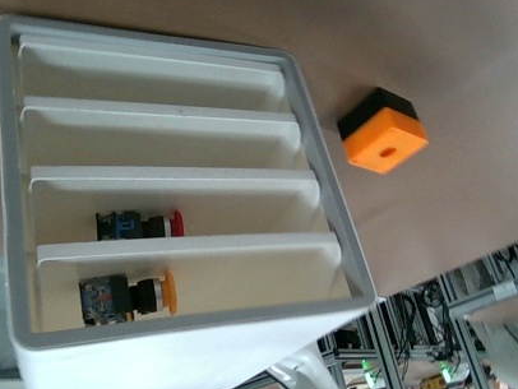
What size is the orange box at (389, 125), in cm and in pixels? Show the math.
Physical size ≈ 9.9 cm
Edges: (347, 154), (412, 110)
Apparent size = √((412 − 347)² + (154 − 110)²) = 78 px
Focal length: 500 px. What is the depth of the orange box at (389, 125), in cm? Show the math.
Distance from the camera = focal length × physical size ÷ apparent size = 500 × 9.9 ÷ 78 = 63.5 cm
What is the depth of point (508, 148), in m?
0.822
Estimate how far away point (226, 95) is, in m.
0.528
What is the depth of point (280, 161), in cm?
51.3
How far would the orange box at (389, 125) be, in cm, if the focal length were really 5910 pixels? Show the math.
Distance from the camera = focal length × physical size ÷ apparent size = 5910 × 9.9 ÷ 78 = 750.1 cm
